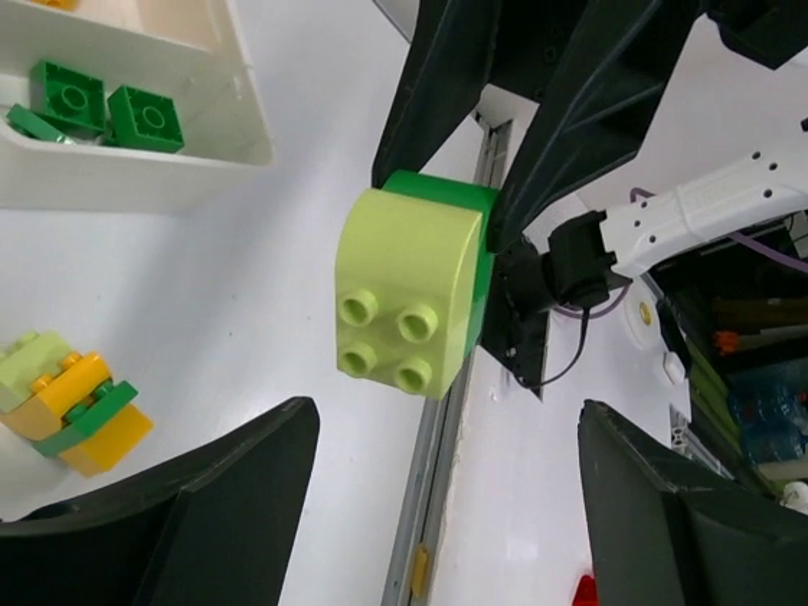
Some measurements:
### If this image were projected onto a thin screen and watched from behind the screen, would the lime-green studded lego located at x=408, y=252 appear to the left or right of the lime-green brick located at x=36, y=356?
left

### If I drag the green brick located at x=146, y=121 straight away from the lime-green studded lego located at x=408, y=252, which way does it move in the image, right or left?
left

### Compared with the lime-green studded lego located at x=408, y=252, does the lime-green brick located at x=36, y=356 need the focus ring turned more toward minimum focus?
no

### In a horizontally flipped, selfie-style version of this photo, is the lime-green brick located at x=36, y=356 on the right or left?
right

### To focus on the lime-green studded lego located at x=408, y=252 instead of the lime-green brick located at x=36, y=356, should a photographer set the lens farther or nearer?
nearer

